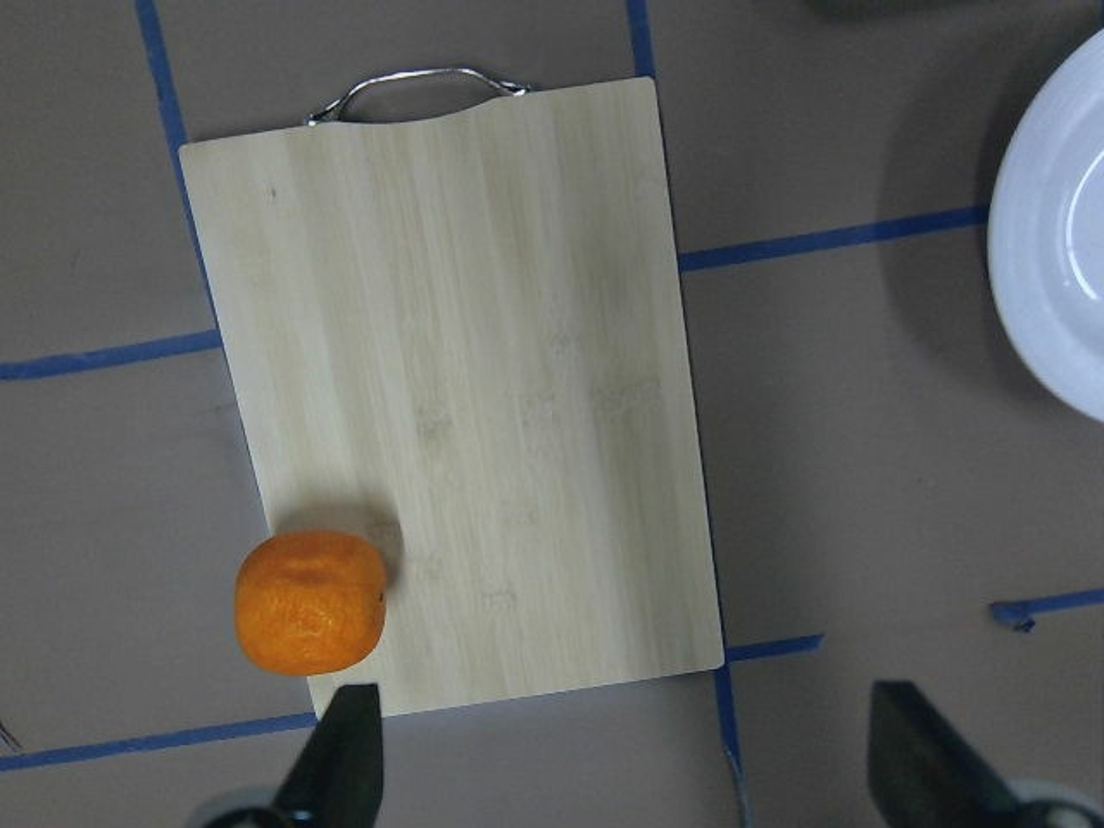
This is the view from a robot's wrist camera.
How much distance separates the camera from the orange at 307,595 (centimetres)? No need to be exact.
39
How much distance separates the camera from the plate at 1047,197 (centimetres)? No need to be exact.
40
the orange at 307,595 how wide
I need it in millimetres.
72
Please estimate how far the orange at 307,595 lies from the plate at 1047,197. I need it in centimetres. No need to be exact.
42
